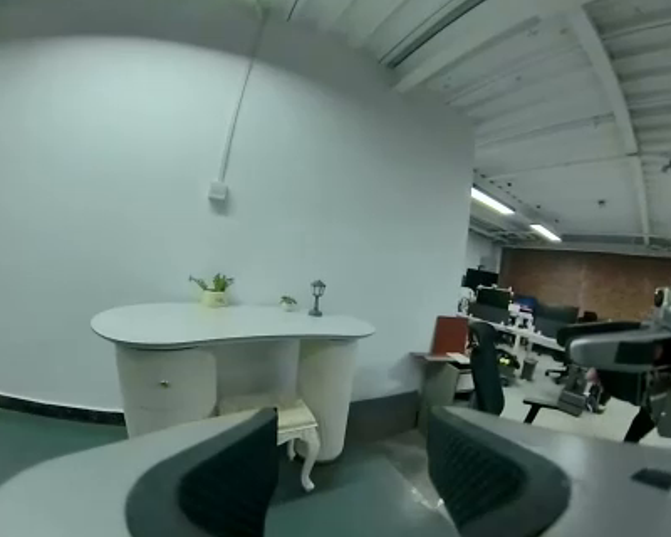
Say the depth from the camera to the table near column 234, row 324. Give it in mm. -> 1043 millimeters
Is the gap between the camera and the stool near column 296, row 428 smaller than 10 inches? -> nope
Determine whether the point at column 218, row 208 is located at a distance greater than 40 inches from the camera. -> yep
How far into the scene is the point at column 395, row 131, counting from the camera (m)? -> 1.830 meters
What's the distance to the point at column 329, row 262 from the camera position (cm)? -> 168.2 centimeters
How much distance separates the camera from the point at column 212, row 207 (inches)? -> 53.2 inches
